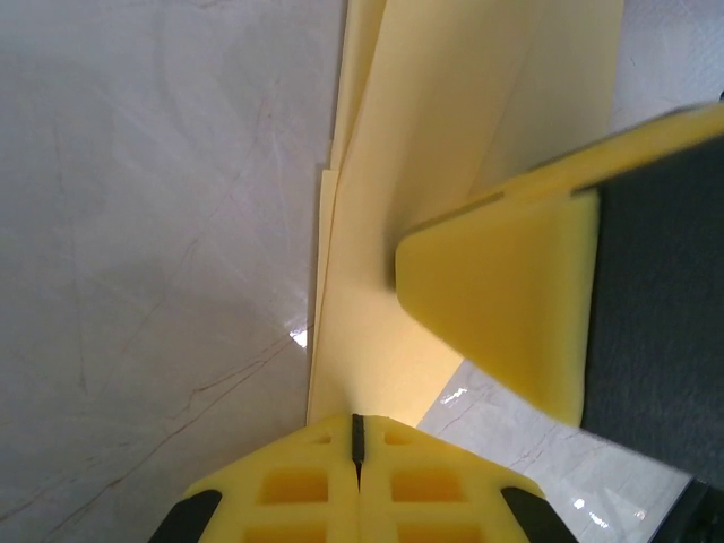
[request] Depth reading at the paper at pixel (453,170) in inches?
[reply] 3.8 in.
[request] Kindly provide the distance between the paper at pixel (453,170) and the spot at pixel (225,506). Give it in inches.
[reply] 3.0 in.
[request] The spot at pixel (330,373) — depth in inches?
[reply] 3.5 in.
[request] If you stretched a string from the spot at pixel (274,160) straight to the spot at pixel (570,66), how long would it be in inches?
[reply] 3.6 in.
[request] Order the spot at pixel (570,66) and the spot at pixel (576,239) by distance to the camera: which is closest?
[reply] The spot at pixel (576,239).
[request] Need the camera-distance difference: the spot at pixel (620,476) minus the spot at pixel (274,160). Give it in inches.
[reply] 6.2 in.
[request] Work out how far the spot at pixel (277,139) is from the camera's viewpoint. Give it in inches.
[reply] 2.8 in.
